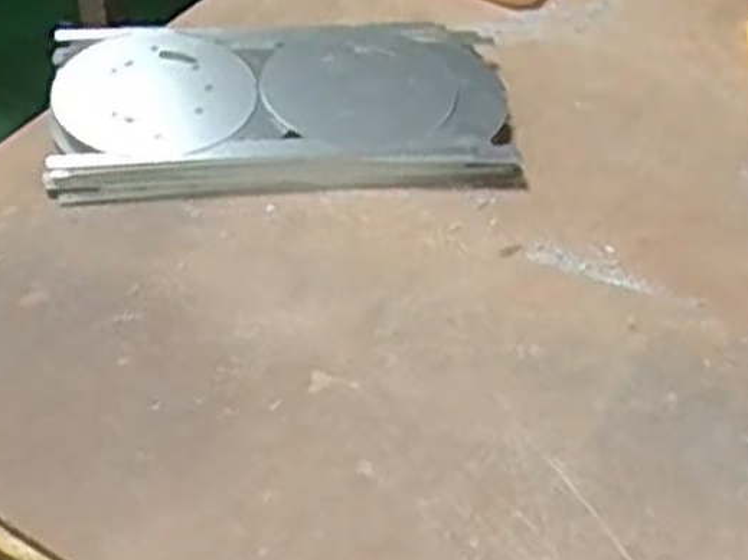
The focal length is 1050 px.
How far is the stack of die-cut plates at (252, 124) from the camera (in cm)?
52.1
